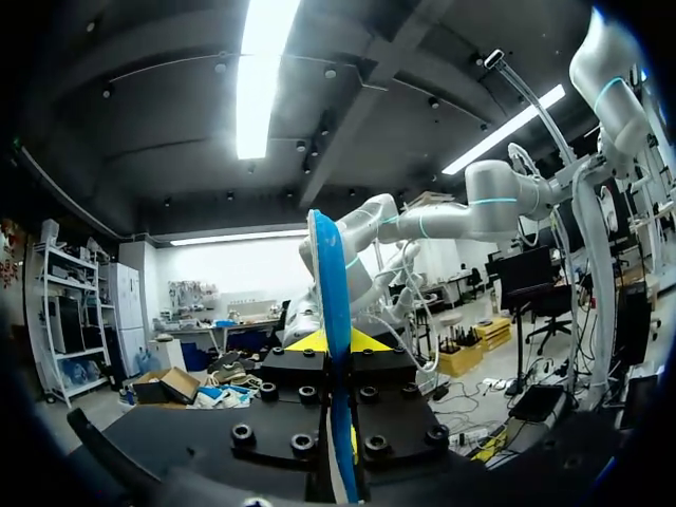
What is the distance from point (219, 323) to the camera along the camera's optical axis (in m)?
3.506

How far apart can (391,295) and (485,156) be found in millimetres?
3585

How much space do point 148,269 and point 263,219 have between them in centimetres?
278.9

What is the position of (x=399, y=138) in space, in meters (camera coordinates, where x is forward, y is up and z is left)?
(3.414, 1.863, -1.020)

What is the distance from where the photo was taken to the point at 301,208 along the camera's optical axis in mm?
4778

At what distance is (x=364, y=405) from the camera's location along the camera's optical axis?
0.199 feet

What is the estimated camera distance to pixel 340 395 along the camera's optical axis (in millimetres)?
90

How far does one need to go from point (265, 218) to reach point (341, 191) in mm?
1780

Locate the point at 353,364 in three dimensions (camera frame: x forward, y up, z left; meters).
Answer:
(0.078, -0.046, -0.005)

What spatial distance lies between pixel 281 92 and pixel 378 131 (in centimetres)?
168.5

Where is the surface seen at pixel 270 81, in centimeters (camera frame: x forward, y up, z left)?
(123.4, 120.2, 50.2)

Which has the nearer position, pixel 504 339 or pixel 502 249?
pixel 504 339

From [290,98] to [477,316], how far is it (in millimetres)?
4624

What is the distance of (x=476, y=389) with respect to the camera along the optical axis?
128.4 cm

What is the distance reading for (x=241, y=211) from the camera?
4298 mm

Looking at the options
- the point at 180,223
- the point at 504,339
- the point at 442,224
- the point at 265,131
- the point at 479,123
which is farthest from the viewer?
the point at 180,223

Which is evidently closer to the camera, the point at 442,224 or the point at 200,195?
the point at 442,224

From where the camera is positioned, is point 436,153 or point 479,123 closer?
point 479,123

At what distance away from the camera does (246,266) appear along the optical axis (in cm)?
442.4

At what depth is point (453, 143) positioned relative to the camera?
11.772 ft

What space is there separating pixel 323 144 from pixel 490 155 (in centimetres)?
327.9

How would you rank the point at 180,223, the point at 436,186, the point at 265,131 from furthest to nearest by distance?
the point at 436,186
the point at 180,223
the point at 265,131

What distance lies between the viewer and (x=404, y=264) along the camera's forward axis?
4.448 feet
